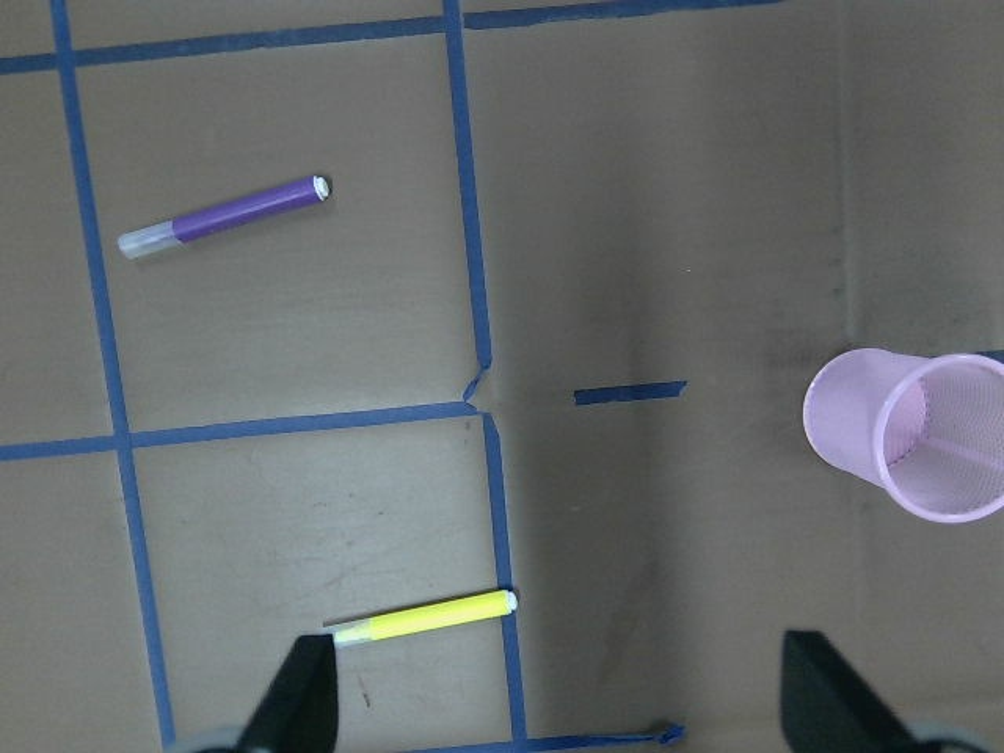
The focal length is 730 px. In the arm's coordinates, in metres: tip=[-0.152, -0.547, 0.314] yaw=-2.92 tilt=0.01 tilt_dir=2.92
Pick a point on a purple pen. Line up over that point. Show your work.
Purple pen: pixel (305, 192)
Spot straight below the gripper: (520, 413)
Offset right in the picture ≈ -0.132 m
Offset up in the picture ≈ 0.141 m
Picture right, in the arm's axes = (cos(yaw), sin(yaw)) = (cos(-2.92), sin(-2.92)) = (-0.976, -0.220)
Picture up, in the arm's axes = (-sin(yaw), cos(yaw)) = (0.220, -0.976)
Move = offset right × picture right + offset up × picture up = -0.132 × (-0.976, -0.220) + 0.141 × (0.220, -0.976) = (0.160, -0.109) m
Goal = tip + move = (-0.152, -0.547) + (0.160, -0.109) = (0.008, -0.656) m
Length of the move = √(0.160² + (-0.109)²) = 0.194 m
Already lined up (within 0.02 m)? 0.194 ≥ 0.02, so no
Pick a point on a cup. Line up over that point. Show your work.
Cup: pixel (912, 424)
Spot straight below the gripper: (520, 413)
Offset right in the picture ≈ 0.255 m
Offset up in the picture ≈ -0.008 m
Picture right, in the arm's axes = (cos(yaw), sin(yaw)) = (cos(-2.92), sin(-2.92)) = (-0.976, -0.220)
Picture up, in the arm's axes = (-sin(yaw), cos(yaw)) = (0.220, -0.976)
Move = offset right × picture right + offset up × picture up = 0.255 × (-0.976, -0.220) + (-0.008) × (0.220, -0.976) = (-0.251, -0.048) m
Goal = tip + move = (-0.152, -0.547) + (-0.251, -0.048) = (-0.403, -0.595) m
Length of the move = √((-0.251)² + (-0.048)²) = 0.256 m
Already lined up (within 0.02 m)? 0.256 ≥ 0.02, so no
